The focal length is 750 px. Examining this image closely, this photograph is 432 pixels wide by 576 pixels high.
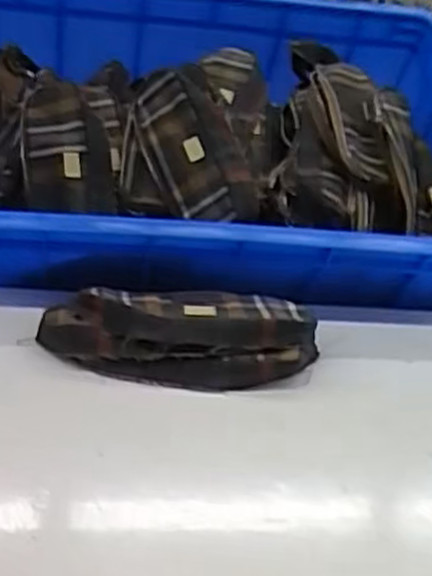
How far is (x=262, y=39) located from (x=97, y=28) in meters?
0.18

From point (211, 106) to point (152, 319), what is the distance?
0.26 m

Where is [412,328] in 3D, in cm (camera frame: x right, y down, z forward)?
(17.5, 3.7, 68.2)

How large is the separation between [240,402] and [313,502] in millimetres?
89

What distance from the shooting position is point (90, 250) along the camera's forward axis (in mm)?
637

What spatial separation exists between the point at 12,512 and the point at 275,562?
20.2 centimetres

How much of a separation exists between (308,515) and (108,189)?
342 mm

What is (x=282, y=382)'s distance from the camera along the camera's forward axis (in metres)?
0.58

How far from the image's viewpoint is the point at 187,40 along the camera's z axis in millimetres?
862

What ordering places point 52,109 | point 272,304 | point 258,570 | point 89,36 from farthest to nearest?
point 89,36, point 52,109, point 272,304, point 258,570

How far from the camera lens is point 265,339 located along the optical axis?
0.58 meters

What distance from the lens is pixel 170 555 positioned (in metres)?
0.56

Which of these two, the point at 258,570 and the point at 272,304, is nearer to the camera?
the point at 258,570

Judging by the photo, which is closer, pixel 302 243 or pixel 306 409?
pixel 306 409

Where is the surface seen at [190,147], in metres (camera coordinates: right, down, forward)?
(-0.024, -0.127, 0.695)

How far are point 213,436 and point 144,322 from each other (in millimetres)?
99

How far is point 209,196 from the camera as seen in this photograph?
0.68 meters

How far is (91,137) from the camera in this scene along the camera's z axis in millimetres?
710

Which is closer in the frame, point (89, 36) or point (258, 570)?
point (258, 570)

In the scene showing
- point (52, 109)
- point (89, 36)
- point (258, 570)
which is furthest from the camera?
point (89, 36)

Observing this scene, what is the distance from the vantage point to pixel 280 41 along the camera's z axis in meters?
0.86

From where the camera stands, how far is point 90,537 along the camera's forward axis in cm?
56.1

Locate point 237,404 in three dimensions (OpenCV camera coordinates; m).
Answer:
(0.016, 0.087, 0.556)
